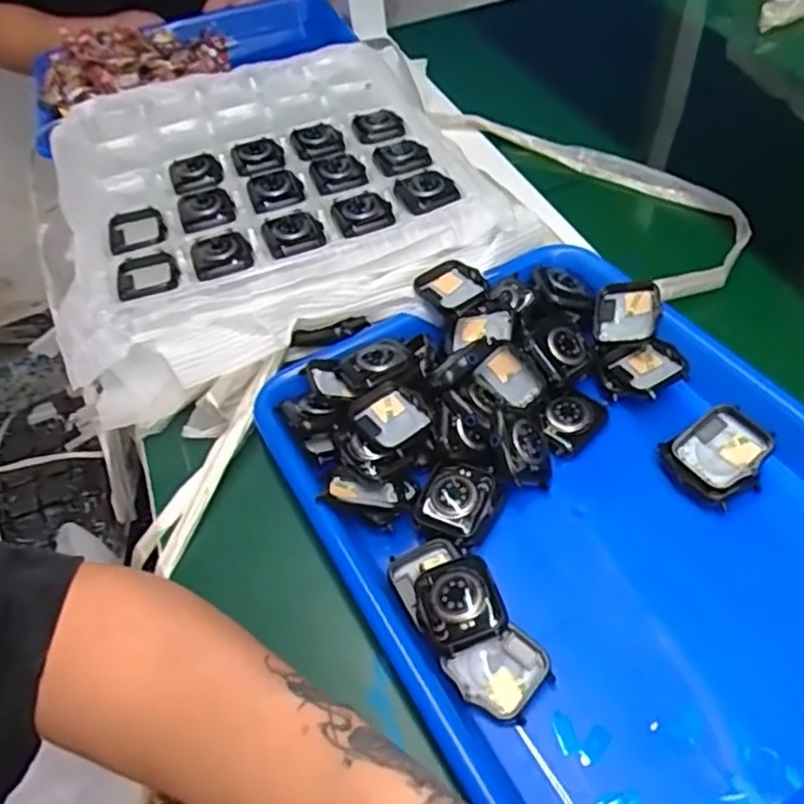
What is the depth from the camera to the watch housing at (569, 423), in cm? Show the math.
Edges: (539, 418), (608, 418)
Physical size across the view ≈ 4.0 cm
Apparent size = 608 - 539 = 69 px
Focal length ≈ 680 px
Depth = focal length * physical size / apparent size = 680 * 4.0 / 69 = 39.4 cm
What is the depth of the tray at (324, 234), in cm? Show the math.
Edges: (70, 382), (495, 183)
Physical size across the view ≈ 37.4 cm
Apparent size = sqrt((495 - 70)^2 + (382 - 183)^2) = 469 px
Depth = focal length * physical size / apparent size = 680 * 37.4 / 469 = 54.2 cm
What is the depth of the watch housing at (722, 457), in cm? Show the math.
Edges: (679, 488), (765, 430)
Physical size across the view ≈ 5.6 cm
Apparent size = sqrt((765 - 679)^2 + (488 - 430)^2) = 104 px
Depth = focal length * physical size / apparent size = 680 * 5.6 / 104 = 36.6 cm
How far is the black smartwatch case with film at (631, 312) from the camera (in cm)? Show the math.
Edges: (594, 312), (661, 312)
Physical size across the view ≈ 4.2 cm
Apparent size = 661 - 594 = 67 px
Depth = focal length * physical size / apparent size = 680 * 4.2 / 67 = 42.6 cm
